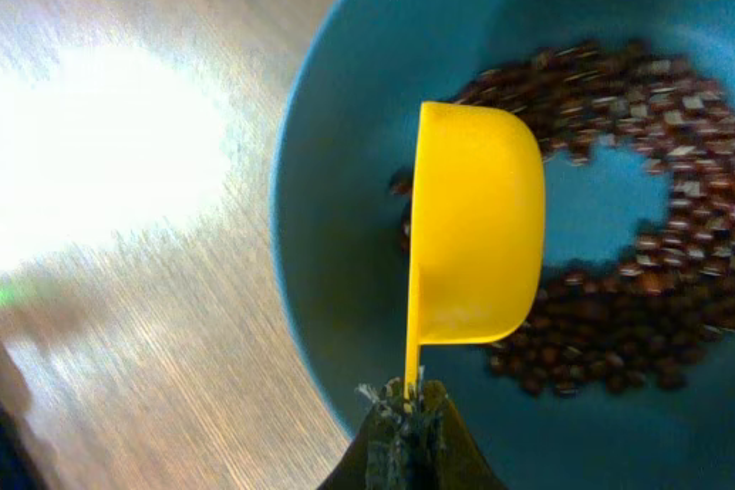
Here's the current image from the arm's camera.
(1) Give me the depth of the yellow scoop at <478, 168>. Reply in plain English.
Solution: From the lens, the yellow scoop at <478, 168> is about 0.103 meters away.
